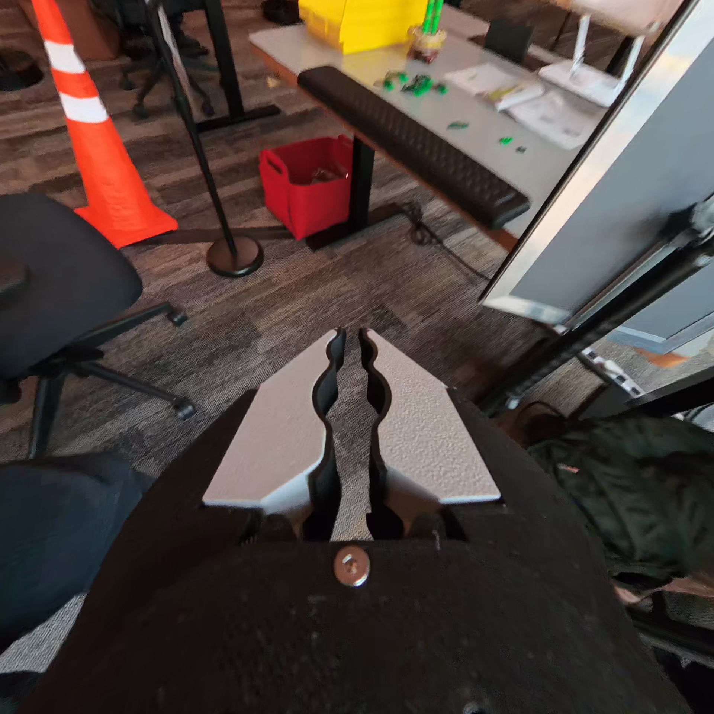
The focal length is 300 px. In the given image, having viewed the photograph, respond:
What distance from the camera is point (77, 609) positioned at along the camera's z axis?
29.81 inches

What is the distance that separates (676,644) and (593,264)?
1.157 feet

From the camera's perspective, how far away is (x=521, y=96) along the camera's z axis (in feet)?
2.38

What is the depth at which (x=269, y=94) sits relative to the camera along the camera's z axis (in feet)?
6.96

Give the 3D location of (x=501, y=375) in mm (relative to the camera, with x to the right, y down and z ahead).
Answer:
(568, 72, 1178)

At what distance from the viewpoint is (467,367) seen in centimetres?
118.4

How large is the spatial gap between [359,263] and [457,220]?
0.64m

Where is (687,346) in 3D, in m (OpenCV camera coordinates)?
(0.443, -0.014, 0.402)

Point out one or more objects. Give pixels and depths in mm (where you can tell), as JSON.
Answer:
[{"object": "red bin", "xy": [309, 185]}, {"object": "orange cone", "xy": [100, 135], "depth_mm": 1072}, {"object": "yellow bin", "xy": [359, 27], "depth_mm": 759}, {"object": "carpet", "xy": [293, 309], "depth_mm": 1258}]

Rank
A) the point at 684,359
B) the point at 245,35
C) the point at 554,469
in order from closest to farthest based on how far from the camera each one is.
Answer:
the point at 684,359
the point at 554,469
the point at 245,35

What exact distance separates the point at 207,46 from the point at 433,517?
3664 millimetres

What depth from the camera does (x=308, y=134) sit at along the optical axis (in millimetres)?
1913

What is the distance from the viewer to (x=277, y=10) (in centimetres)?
266.4

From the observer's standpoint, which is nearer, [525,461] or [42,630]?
[525,461]

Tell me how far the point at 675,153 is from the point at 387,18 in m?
0.93

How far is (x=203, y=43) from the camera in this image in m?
2.43

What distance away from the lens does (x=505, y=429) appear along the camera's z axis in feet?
3.44

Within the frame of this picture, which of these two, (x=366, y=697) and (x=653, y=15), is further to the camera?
(x=653, y=15)
